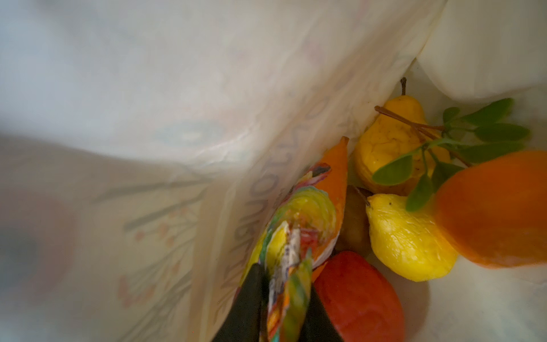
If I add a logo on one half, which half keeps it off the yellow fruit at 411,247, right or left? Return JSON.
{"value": "left"}
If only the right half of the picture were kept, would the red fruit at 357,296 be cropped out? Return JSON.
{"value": "no"}
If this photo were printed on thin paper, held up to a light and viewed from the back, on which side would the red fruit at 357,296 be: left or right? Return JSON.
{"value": "left"}
